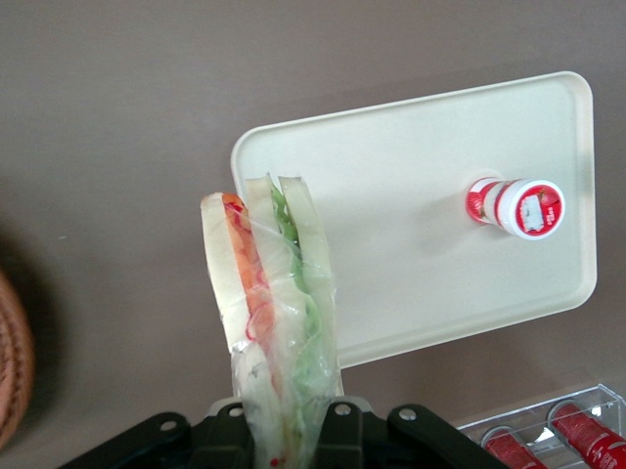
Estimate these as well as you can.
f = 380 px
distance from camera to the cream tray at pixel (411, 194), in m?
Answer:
0.395 m
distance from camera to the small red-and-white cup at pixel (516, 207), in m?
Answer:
0.329 m
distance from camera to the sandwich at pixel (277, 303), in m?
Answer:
0.133 m
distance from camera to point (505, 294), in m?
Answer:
0.435 m
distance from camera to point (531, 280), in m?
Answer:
0.437 m
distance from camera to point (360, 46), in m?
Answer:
0.361 m
